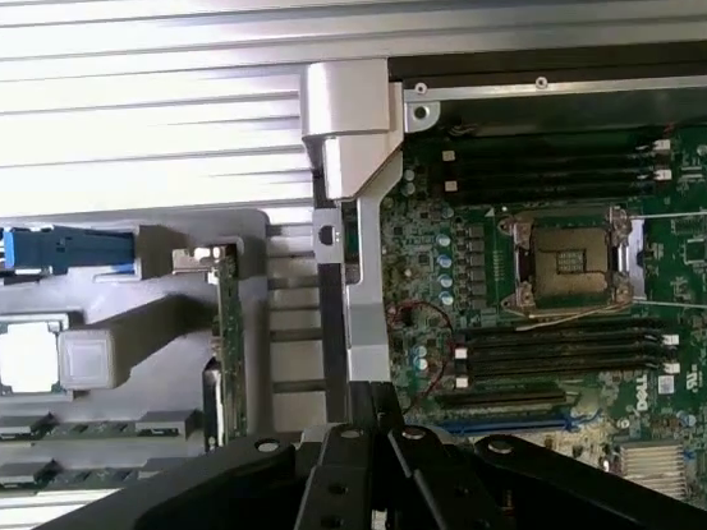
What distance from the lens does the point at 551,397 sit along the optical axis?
372 mm

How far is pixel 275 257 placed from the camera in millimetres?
373

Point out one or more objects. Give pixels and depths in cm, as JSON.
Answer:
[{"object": "narrow blue strip", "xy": [56, 249], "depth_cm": 23.5}]

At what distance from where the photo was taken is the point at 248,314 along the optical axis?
1.220 ft

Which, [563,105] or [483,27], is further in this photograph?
[483,27]

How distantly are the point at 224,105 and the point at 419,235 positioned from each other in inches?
6.79

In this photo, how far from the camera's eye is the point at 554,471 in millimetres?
98

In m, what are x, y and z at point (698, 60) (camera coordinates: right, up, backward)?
(0.143, 0.085, -0.212)

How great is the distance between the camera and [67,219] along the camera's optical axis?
36.3cm

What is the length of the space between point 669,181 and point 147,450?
1.393ft

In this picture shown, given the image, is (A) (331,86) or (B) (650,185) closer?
(A) (331,86)

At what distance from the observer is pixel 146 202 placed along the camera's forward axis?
0.37 metres

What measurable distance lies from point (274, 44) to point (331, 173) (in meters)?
0.20

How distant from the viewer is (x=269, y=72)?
0.36 m

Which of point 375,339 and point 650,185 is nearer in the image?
point 375,339

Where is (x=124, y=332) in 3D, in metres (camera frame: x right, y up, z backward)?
(-0.114, -0.034, -0.246)

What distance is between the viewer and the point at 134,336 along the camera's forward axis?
259 millimetres

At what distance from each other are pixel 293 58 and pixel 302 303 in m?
0.18
